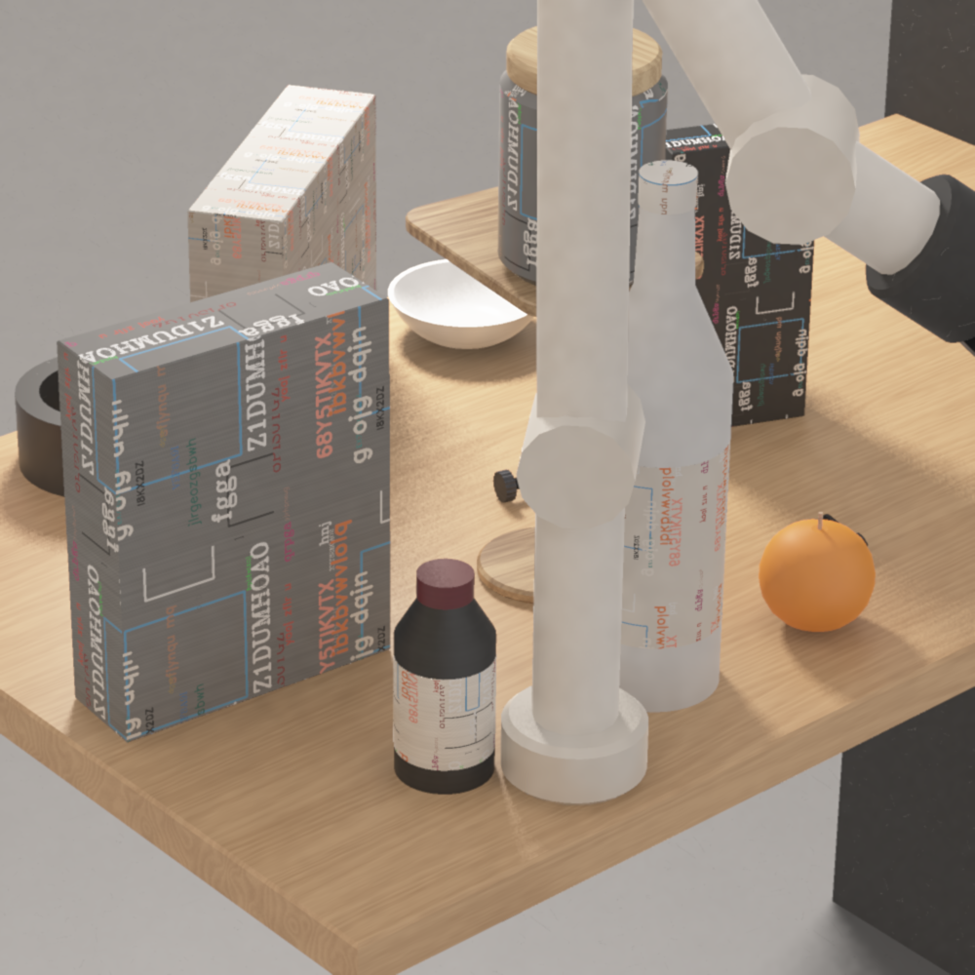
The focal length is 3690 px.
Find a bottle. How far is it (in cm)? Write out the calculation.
Pixel: (445, 683)
Edges: (444, 559), (444, 794)
Apparent span = 794 - 559 = 235 px
Actual span ~ 12.5 cm
Depth = focal length * actual span / apparent span = 3690 * 12.5 / 235 = 196.3 cm
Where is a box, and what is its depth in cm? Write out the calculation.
Pixel: (226, 496)
Edges: (221, 293), (242, 701)
Apparent span = sqrt((242 - 221)**2 + (701 - 293)**2) = 409 px
Actual span ~ 22.5 cm
Depth = focal length * actual span / apparent span = 3690 * 22.5 / 409 = 203.0 cm
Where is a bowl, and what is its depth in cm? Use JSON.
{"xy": [453, 307], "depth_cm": 241.8}
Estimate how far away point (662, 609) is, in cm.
196.2
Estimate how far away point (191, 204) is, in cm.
429.6
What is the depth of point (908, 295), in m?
1.717
